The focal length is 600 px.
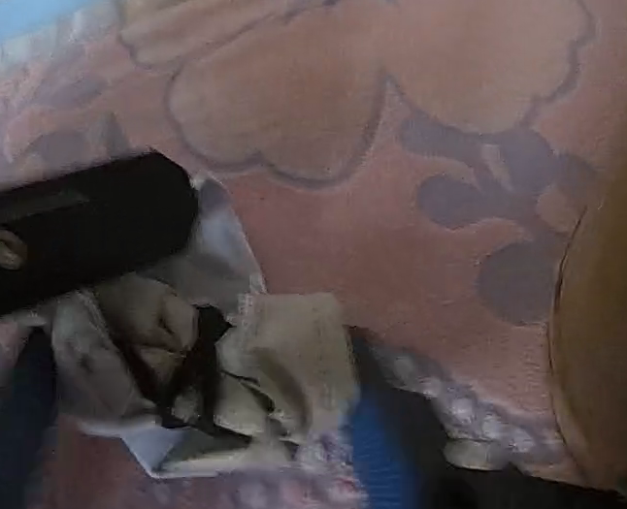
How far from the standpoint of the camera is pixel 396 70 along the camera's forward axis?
179mm

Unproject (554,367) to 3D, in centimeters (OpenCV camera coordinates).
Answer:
(5.6, 2.7, 12.7)

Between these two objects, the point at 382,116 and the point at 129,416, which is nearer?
the point at 129,416

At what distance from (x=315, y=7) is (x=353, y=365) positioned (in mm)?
142

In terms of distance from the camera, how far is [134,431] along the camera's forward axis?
106 mm

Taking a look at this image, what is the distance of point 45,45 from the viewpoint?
221mm

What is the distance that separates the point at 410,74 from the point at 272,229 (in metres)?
0.067

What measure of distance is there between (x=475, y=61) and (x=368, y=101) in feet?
0.123

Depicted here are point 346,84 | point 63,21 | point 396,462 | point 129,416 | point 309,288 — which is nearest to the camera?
point 396,462

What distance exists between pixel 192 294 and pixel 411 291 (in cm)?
5.5

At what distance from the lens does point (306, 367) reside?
109 mm

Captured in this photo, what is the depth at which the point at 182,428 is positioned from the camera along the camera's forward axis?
10.7 cm

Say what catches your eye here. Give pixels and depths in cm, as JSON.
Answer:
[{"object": "grubby white rag", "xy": [271, 378], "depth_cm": 10.7}]

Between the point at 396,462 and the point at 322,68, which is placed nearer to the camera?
the point at 396,462

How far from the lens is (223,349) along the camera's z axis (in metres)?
0.108

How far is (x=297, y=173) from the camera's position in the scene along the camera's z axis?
16.5 centimetres

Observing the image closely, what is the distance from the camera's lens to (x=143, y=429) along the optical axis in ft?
0.346

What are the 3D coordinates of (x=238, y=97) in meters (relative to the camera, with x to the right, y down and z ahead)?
(-0.023, -0.050, 0.184)
